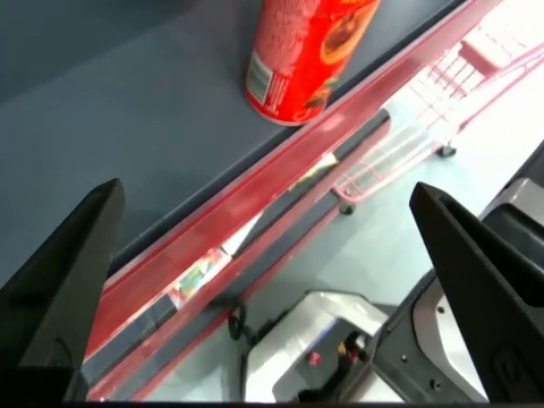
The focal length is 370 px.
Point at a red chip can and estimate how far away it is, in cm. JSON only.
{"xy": [312, 30], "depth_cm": 20.4}
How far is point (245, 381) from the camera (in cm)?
92.9
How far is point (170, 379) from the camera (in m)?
0.979
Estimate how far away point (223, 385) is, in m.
1.004
